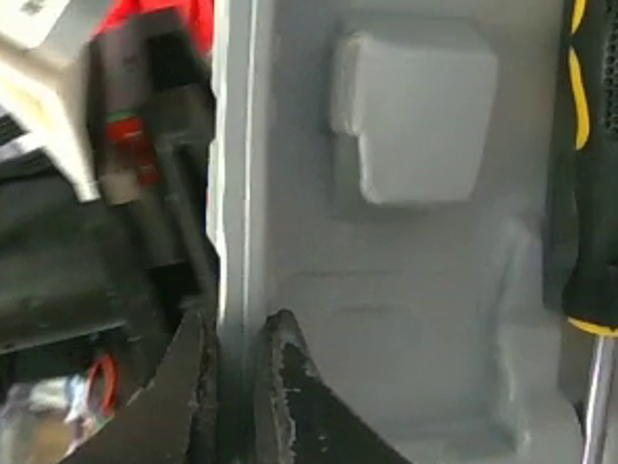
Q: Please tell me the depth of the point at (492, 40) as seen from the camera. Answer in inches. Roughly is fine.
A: 6 in or so.
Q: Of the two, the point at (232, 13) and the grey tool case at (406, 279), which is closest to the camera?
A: The point at (232, 13), it seems.
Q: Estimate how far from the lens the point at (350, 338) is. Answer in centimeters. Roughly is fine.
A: Estimated at 16 cm.
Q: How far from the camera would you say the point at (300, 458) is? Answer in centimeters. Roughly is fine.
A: Close to 8 cm.
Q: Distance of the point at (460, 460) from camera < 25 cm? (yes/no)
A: Yes
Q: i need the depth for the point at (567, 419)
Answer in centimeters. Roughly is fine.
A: It's roughly 17 cm from the lens.
